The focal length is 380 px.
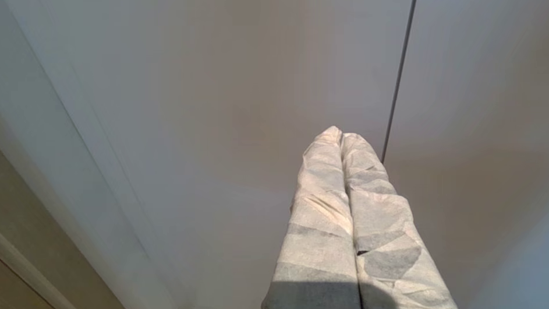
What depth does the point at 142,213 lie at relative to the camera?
0.818 metres

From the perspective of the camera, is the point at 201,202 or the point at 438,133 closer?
the point at 438,133

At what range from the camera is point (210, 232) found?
819 millimetres

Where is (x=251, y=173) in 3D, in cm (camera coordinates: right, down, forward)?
(-3.9, 3.3, 66.0)

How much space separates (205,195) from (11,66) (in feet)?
1.150

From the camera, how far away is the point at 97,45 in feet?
1.785

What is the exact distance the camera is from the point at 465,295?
2.645 ft

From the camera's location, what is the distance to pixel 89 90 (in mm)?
604

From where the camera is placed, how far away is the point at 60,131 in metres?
0.641

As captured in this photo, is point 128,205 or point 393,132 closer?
point 393,132

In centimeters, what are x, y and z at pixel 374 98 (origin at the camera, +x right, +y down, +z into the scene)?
(13.4, -7.6, 50.2)

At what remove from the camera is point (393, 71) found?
18.50 inches

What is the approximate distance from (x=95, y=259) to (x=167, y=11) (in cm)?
52.3

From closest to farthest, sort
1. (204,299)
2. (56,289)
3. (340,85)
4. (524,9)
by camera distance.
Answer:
1. (524,9)
2. (340,85)
3. (56,289)
4. (204,299)

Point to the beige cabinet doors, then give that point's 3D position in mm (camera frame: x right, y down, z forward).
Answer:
(259, 67), at (-18, -115, 510)

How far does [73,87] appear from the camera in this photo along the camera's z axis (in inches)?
23.92

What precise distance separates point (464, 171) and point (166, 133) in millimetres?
475

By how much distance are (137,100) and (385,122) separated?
37.4 centimetres
